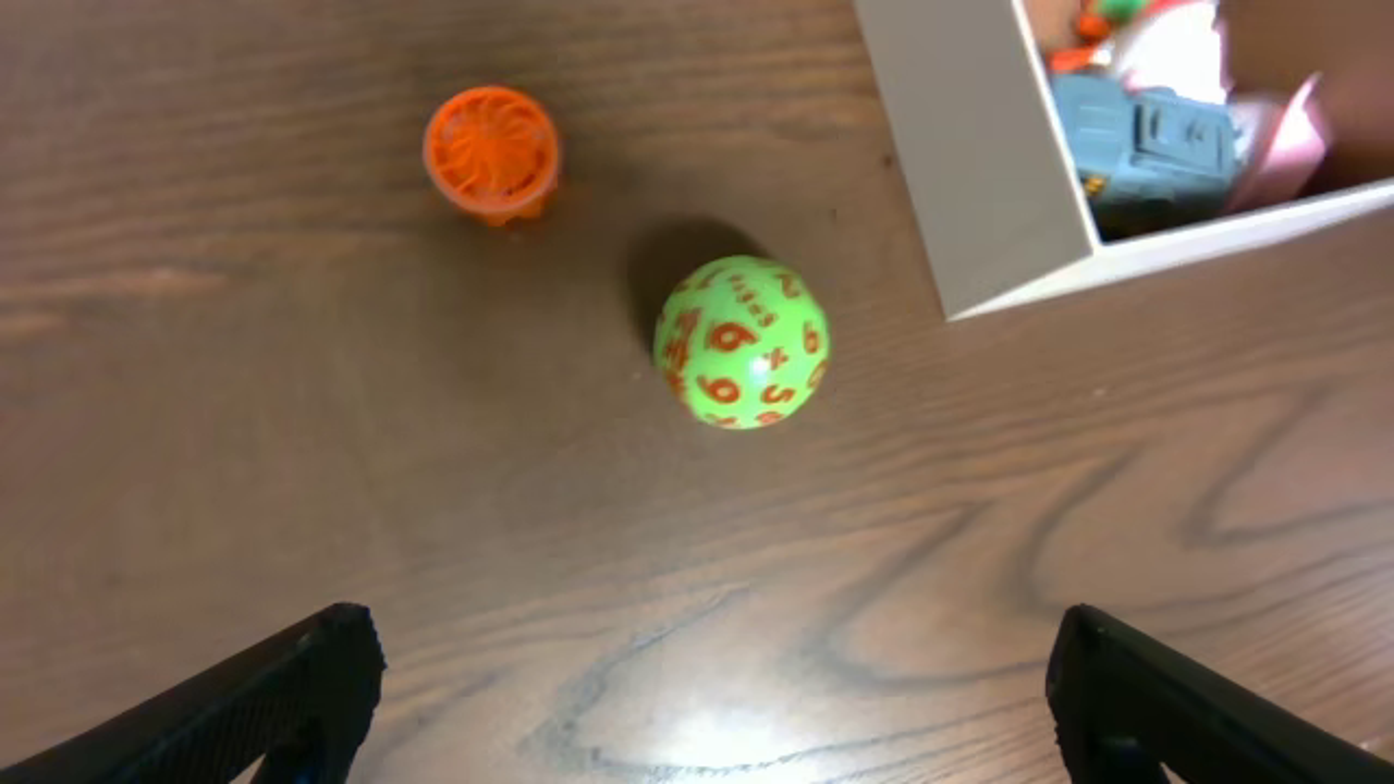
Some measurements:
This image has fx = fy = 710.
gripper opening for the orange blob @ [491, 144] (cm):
5.5
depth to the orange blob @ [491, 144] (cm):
28.3
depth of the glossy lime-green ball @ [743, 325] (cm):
24.4
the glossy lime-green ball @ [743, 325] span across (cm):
6.0
